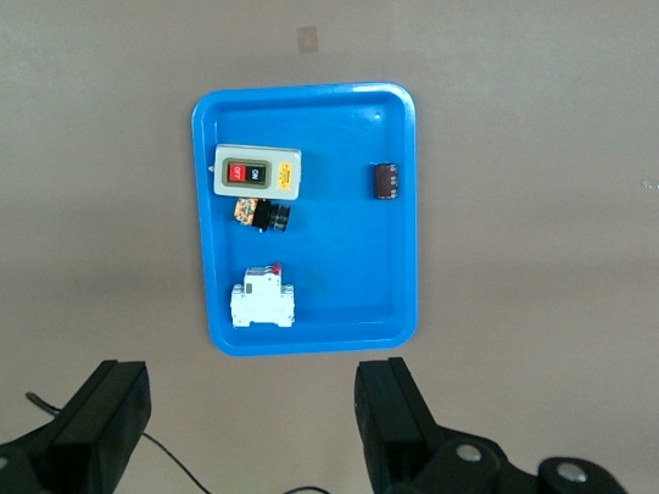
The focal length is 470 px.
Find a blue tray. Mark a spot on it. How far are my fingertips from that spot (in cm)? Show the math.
Where the fingertips would meet: at (253, 385), depth: about 16.4 cm
Blue tray: at (345, 250), depth: about 61.2 cm
Forward = object depth - fingertip depth = 61.2 - 16.4 = 44.8 cm
Right of the fingertips: about 9.1 cm
Down from the fingertips: about -0.5 cm
Total distance = sqrt(forward^2 + right^2 + down^2) = sqrt(44.8^2 + 9.1^2 + (-0.5)^2) = 45.7 cm
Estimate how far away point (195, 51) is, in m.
0.568
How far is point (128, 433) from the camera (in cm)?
13.9
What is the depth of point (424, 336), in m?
0.634
